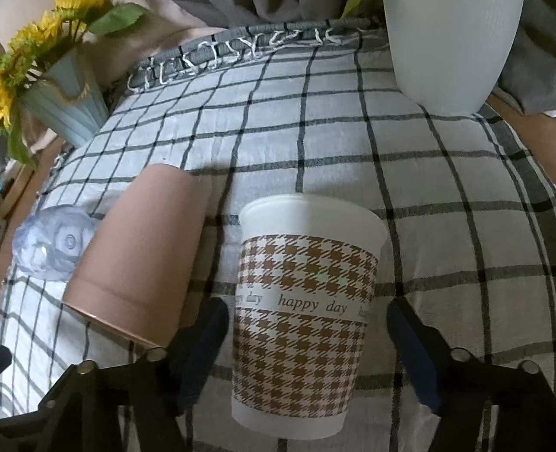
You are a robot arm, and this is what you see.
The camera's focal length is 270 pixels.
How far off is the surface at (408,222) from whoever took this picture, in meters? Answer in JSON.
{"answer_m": 0.160}
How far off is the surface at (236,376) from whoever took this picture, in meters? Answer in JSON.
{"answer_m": 0.095}
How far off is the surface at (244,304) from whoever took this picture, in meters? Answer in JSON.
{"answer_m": 0.101}
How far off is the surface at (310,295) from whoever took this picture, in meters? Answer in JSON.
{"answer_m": 0.091}
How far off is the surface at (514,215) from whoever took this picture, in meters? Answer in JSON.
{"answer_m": 0.139}
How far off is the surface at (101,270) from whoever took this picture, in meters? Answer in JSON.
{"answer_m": 0.111}
